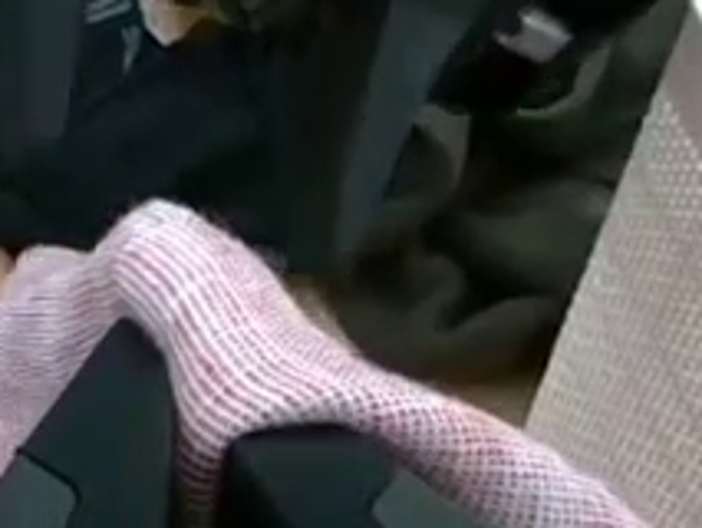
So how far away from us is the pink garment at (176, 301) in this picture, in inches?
4 inches

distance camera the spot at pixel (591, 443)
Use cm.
35 centimetres

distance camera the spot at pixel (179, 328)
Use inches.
4 inches

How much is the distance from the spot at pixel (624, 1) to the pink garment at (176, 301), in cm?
17 centimetres

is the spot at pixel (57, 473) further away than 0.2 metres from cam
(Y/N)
N

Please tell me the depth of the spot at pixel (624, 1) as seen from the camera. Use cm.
24 centimetres

